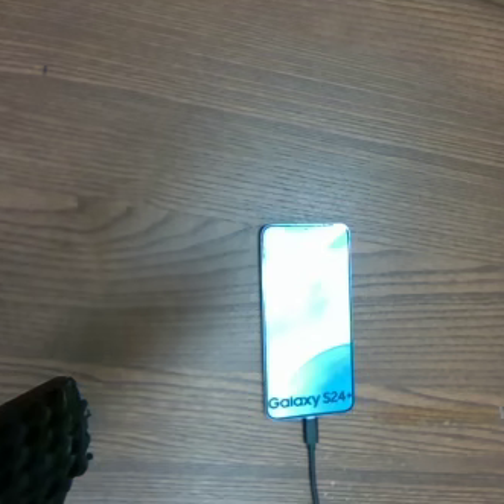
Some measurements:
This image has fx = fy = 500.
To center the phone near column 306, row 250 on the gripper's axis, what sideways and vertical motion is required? 0.5 inches left and 4.9 inches down
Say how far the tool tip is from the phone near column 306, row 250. 12.5 inches
